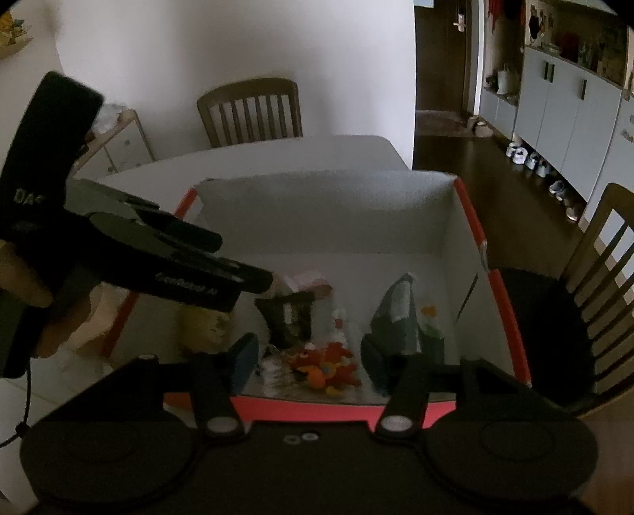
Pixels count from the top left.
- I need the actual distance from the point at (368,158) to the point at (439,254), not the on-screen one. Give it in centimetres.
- Approximately 25.7 cm.
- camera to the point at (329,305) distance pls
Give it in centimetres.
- It's 28.0 cm away.
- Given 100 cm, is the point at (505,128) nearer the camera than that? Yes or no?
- No.
